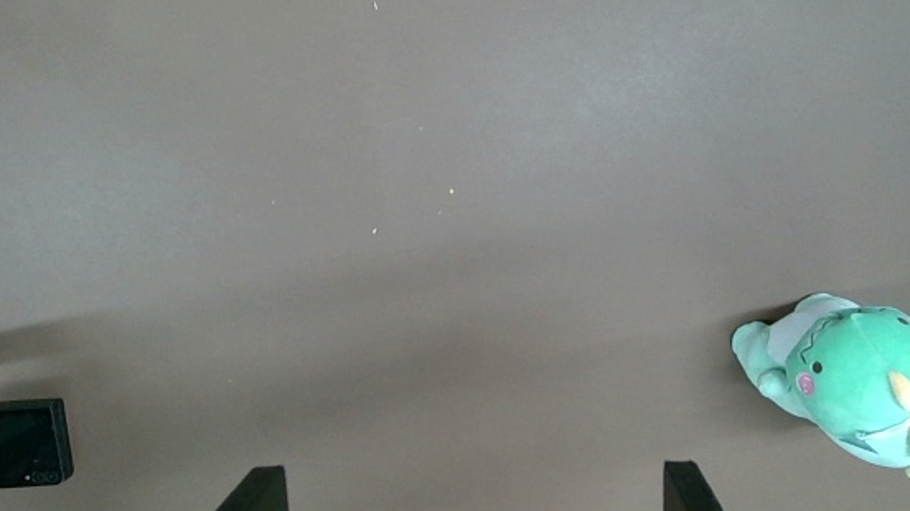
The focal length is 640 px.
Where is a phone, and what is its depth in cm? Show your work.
Position in the image: (28, 444)
Edge pixels: (25, 399), (32, 486)
Apparent size = sqrt((32 - 25)**2 + (486 - 399)**2) = 87 px
Actual size ~ 8.8 cm
Depth = focal length * actual size / apparent size = 640 * 8.8 / 87 = 64.7 cm
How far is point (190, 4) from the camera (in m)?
0.568
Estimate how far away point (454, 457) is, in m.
0.621
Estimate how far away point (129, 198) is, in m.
0.595
